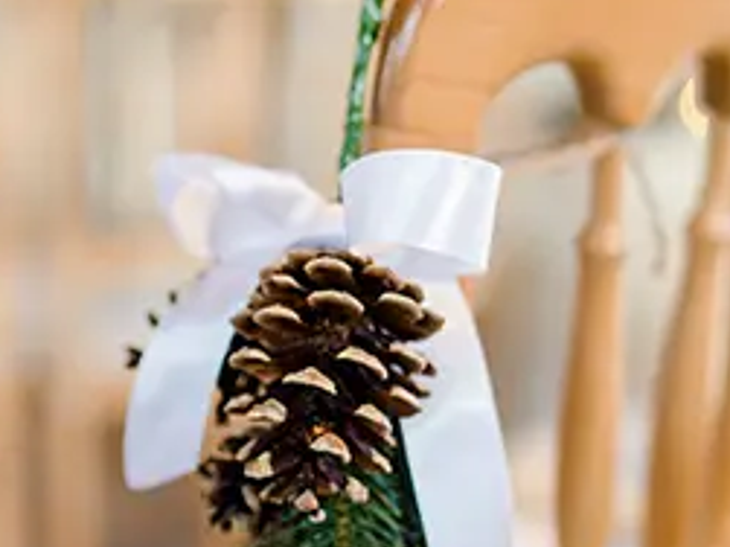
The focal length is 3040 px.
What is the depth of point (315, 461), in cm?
90.2
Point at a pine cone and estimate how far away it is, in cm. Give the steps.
Location: (315, 385)
Edges: (248, 522), (379, 263)
Apparent size = √((379 - 248)² + (522 - 263)²) = 290 px
True size ≈ 8.6 cm
Depth = focal length × true size / apparent size = 3040 × 8.6 / 290 = 90.2 cm
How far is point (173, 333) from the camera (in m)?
0.993
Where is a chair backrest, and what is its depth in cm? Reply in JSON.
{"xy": [702, 414], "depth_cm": 113.9}
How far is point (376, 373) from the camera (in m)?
0.903
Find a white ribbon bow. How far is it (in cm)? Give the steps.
Location: (367, 222)
Edges: (164, 158), (507, 478)
Apparent size = √((507 - 164)² + (478 - 158)²) = 469 px
True size ≈ 14.6 cm
Depth = focal length × true size / apparent size = 3040 × 14.6 / 469 = 94.6 cm
